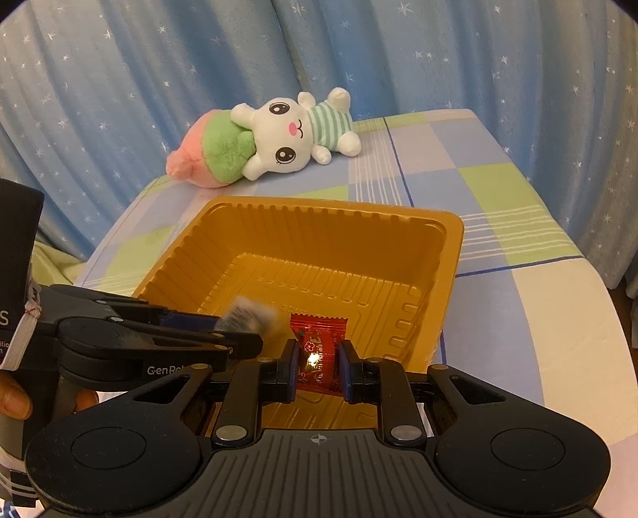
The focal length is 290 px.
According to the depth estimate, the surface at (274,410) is 0.214 m from the camera.
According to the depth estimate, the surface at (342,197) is 0.367 m from the camera.
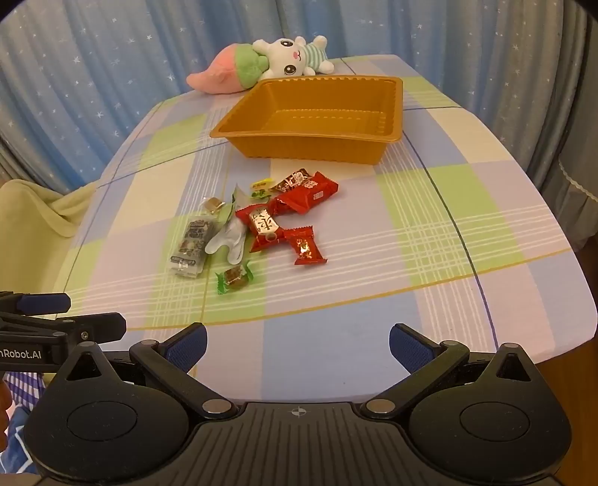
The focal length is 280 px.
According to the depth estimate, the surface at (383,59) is 0.633 m from the camera.
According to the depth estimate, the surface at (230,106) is 0.579 m from the camera.
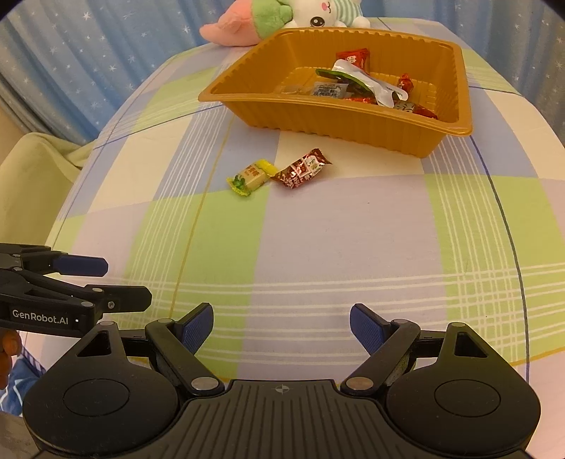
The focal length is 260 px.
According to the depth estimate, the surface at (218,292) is 0.209 m from the camera.
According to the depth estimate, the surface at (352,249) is 0.198 m from the camera.
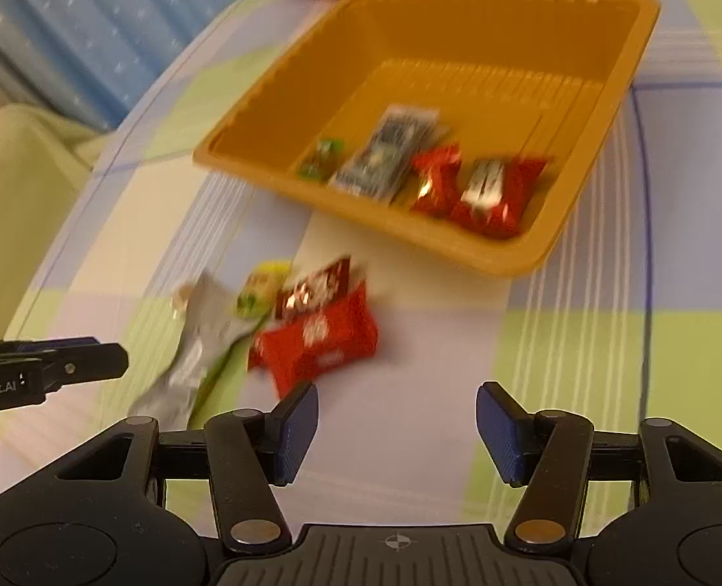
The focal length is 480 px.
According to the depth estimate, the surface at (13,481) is 0.347 m from the camera.
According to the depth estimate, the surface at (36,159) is 1.155 m from the camera.
